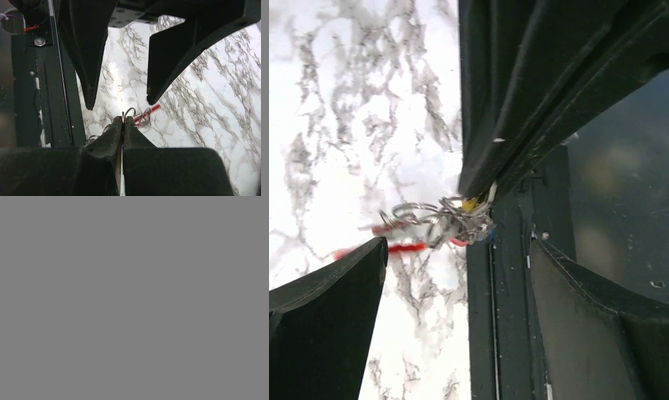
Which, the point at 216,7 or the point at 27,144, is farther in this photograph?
the point at 27,144

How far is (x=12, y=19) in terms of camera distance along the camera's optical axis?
488 millimetres

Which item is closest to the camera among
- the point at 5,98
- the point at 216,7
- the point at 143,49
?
the point at 216,7

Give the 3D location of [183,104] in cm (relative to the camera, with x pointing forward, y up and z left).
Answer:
(47.8, -1.6, -15.6)

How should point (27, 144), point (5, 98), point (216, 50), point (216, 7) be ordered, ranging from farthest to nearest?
point (216, 50)
point (5, 98)
point (27, 144)
point (216, 7)

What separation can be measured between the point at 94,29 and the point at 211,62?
0.55 meters

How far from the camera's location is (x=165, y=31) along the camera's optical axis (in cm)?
15.3

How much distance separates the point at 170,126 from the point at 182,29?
0.35 metres

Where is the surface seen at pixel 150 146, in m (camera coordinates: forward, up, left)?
(0.080, -0.024, -0.009)

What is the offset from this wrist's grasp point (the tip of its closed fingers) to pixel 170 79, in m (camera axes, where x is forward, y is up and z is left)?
(0.004, 0.039, -0.043)

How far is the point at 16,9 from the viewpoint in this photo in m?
0.50

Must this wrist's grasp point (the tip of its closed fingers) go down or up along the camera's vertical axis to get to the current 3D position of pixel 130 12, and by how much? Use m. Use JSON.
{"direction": "up", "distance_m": 0.084}

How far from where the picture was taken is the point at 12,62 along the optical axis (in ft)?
1.45

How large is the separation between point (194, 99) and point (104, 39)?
445mm

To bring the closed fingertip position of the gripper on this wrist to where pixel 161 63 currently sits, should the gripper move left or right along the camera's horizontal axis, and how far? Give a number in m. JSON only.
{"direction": "right", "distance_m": 0.036}

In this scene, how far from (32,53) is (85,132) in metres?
0.28

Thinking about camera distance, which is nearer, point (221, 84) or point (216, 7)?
point (216, 7)

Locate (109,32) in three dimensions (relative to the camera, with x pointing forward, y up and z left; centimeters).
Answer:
(51.8, 21.4, 7.2)

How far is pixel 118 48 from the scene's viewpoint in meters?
0.51

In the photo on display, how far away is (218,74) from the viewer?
52.8 cm

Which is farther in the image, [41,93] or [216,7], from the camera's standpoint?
[41,93]

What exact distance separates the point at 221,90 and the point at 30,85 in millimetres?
568

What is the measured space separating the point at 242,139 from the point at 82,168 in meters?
0.56

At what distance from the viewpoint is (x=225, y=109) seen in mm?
492

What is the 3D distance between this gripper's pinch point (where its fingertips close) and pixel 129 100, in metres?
0.31

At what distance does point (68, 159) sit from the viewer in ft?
0.11

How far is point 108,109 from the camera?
0.44 meters
